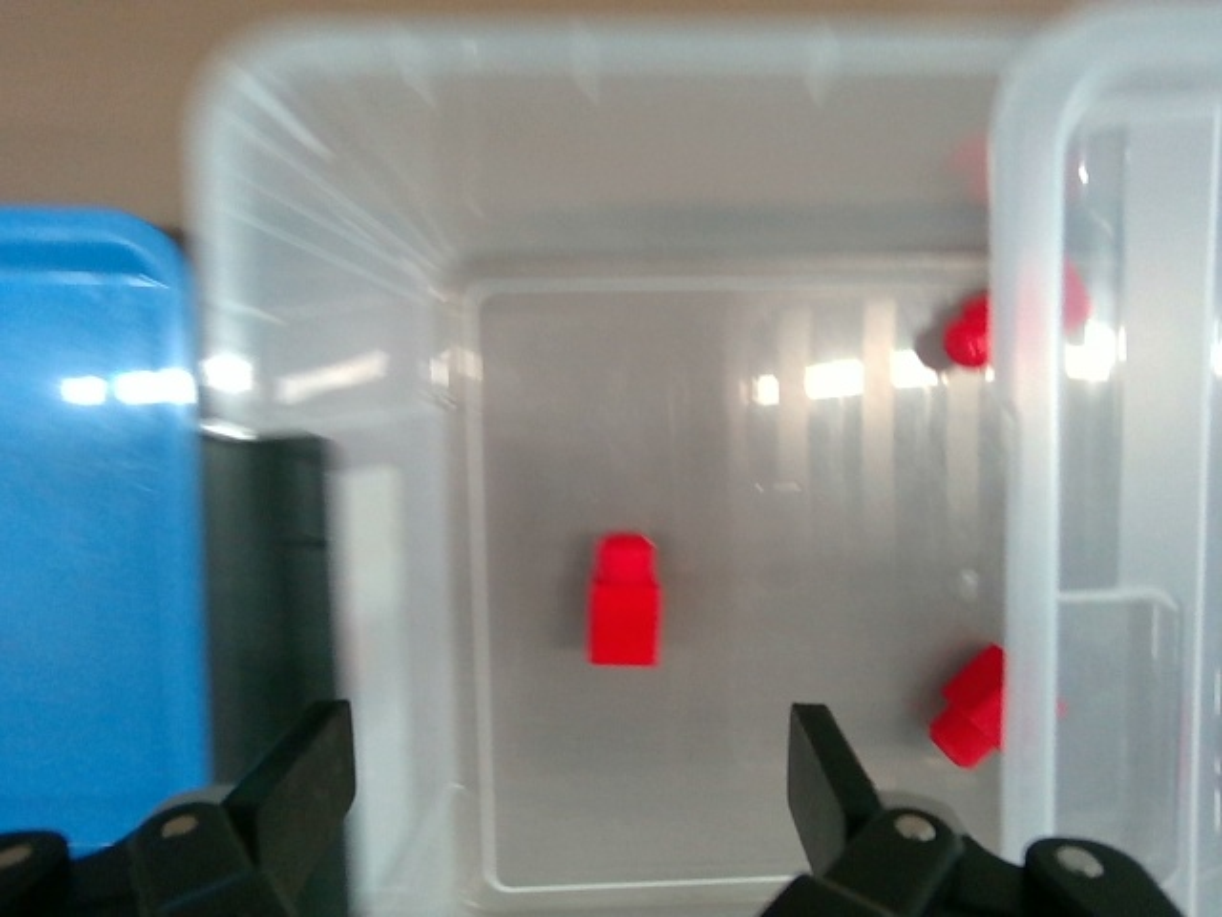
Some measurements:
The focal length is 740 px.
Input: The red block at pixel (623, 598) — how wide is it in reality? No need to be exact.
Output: 0.03 m
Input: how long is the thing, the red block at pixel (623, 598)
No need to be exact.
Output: 0.06 m
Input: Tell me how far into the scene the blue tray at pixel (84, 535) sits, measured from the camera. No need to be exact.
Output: 0.36 m
